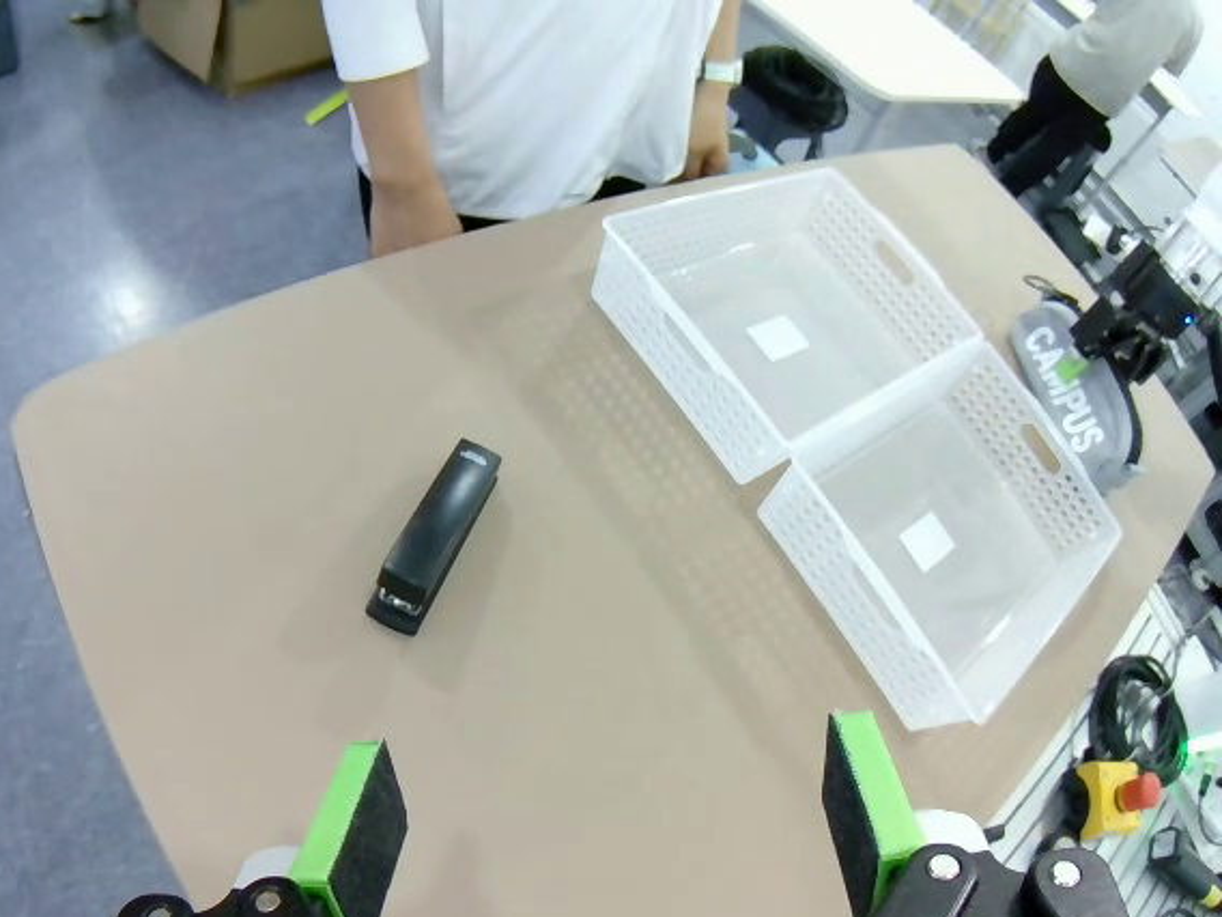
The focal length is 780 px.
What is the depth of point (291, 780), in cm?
39.3
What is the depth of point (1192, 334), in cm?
279.8
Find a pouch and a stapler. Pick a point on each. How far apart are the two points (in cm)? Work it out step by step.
Pouch: pixel (1072, 401), depth ≈ 66.3 cm
Stapler: pixel (437, 537), depth ≈ 42.0 cm
Gap across the image ≈ 62.0 cm
Depth gap = 66.3 - 42.0 = 24.3 cm
Straight-line distance = √(gap across the image² + depth gap²) = √(62.0² + 24.3²) = 66.6 cm
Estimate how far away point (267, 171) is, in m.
1.812
